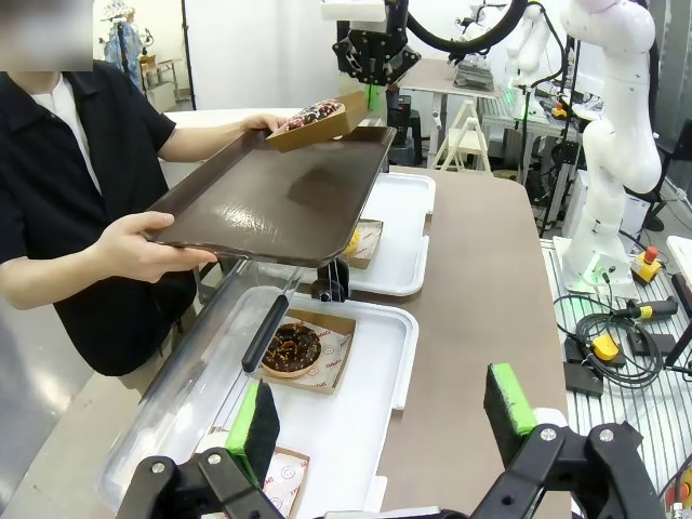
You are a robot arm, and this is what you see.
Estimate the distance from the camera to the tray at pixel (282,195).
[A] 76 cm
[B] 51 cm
[B] 51 cm
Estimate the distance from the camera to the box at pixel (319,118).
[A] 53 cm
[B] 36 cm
[A] 53 cm
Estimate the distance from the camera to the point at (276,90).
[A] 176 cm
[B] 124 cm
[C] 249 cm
[C] 249 cm
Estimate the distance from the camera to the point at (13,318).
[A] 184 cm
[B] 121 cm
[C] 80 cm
[A] 184 cm
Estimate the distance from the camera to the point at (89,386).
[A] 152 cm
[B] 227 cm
[A] 152 cm
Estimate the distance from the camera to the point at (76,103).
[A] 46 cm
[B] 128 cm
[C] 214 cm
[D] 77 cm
[A] 46 cm
